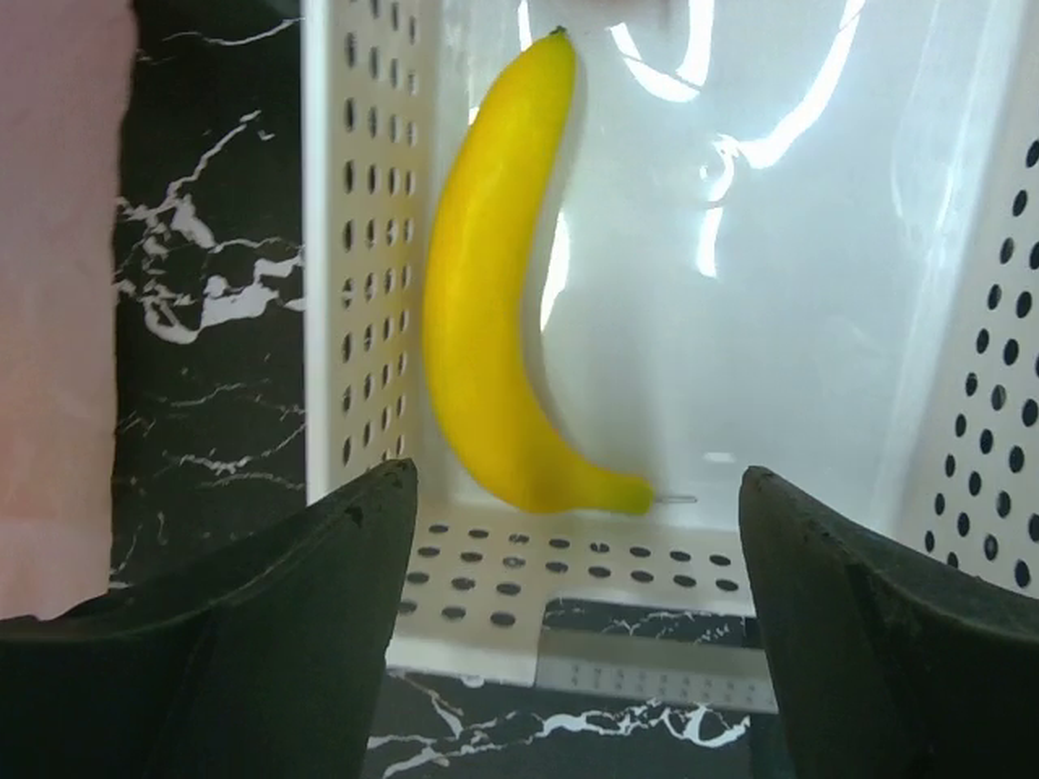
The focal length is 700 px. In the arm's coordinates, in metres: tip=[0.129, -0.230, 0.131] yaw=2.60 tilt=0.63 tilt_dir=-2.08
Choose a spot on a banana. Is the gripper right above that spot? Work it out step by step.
Banana: at (518, 455)
Where the gripper would land: (583, 370)
Gap right in the picture ~ -0.021 m
Gap up in the picture ~ -0.023 m
Picture right, in the arm's axes = (cos(yaw), sin(yaw)) = (cos(2.60), sin(2.60)) = (-0.857, 0.516)
Picture up, in the arm's axes = (-sin(yaw), cos(yaw)) = (-0.516, -0.857)
Move = gap right * picture right + gap up * picture up = -0.021 * (-0.857, 0.516) + (-0.023) * (-0.516, -0.857) = (0.030, 0.009) m
Goal = tip + move = (0.129, -0.230) + (0.030, 0.009) = (0.159, -0.221) m
Distance to move = sqrt(0.030**2 + 0.009**2) = 0.031 m
Lined up (within 0.02 m)? 0.031 >= 0.02, so no
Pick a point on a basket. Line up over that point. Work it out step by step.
Basket: at (857, 263)
Where the gripper would land: (583, 370)
Gap right in the picture ~ 0.097 m
Gap up in the picture ~ 0.039 m
Picture right, in the arm's axes = (cos(yaw), sin(yaw)) = (cos(2.60), sin(2.60)) = (-0.857, 0.516)
Picture up, in the arm's axes = (-sin(yaw), cos(yaw)) = (-0.516, -0.857)
Move = gap right * picture right + gap up * picture up = 0.097 * (-0.857, 0.516) + 0.039 * (-0.516, -0.857) = (-0.103, 0.017) m
Goal = tip + move = (0.129, -0.230) + (-0.103, 0.017) = (0.026, -0.213) m
Distance to move = sqrt((-0.103)**2 + 0.017**2) = 0.104 m
Already lined up (within 0.02 m)? 0.104 >= 0.02, so no
